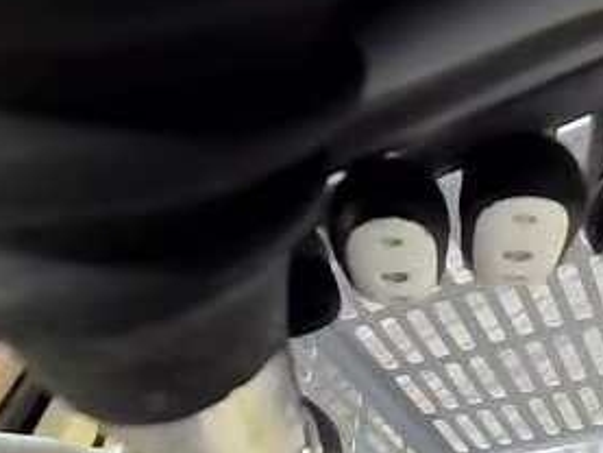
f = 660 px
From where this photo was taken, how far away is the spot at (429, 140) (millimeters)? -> 89mm
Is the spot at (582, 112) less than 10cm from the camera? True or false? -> true
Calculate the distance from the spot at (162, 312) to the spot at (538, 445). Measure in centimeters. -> 35.7cm
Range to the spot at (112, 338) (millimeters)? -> 63mm
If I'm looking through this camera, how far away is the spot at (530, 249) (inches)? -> 4.0in
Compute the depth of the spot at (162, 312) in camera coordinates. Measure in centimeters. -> 6.2cm
